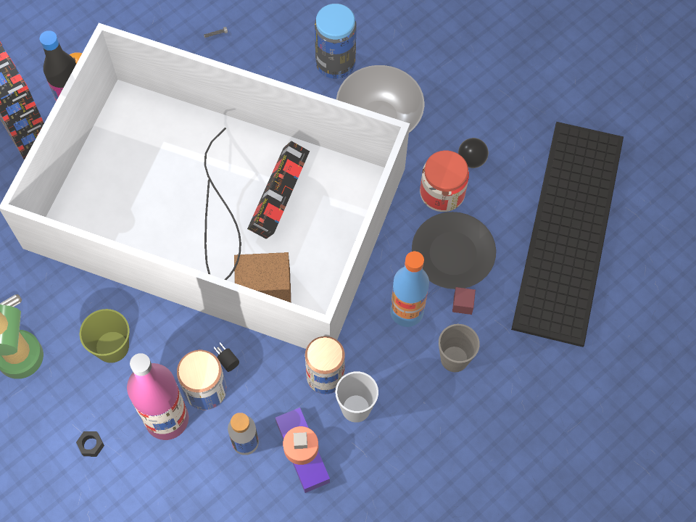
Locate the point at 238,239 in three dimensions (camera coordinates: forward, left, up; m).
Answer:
(2.175, 0.200, 0.039)

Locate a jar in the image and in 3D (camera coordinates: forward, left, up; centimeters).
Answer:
[335,40], at (219.6, 2.3, 40.7)

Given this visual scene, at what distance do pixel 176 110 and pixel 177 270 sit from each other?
1.442ft

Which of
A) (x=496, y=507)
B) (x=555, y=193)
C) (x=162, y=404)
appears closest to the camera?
(x=162, y=404)

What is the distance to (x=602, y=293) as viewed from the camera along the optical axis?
2.142 meters

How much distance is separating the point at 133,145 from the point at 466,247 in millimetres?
658

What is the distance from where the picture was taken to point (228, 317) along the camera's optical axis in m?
2.097

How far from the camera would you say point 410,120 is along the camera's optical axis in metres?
2.257

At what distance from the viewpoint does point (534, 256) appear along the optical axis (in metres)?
2.151

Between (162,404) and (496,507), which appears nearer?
(162,404)

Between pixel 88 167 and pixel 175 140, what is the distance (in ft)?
0.563

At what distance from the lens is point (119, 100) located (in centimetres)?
229.0

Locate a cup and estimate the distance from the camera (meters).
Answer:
(106, 335), 2.098 meters

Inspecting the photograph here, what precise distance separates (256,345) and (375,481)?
319 mm

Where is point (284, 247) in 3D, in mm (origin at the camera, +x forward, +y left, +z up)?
(2169, 116, 25)

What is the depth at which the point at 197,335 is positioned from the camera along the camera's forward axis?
210.3 centimetres

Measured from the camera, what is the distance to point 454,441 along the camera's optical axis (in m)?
2.030

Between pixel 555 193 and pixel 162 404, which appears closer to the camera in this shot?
pixel 162 404

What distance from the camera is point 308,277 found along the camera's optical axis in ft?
7.041
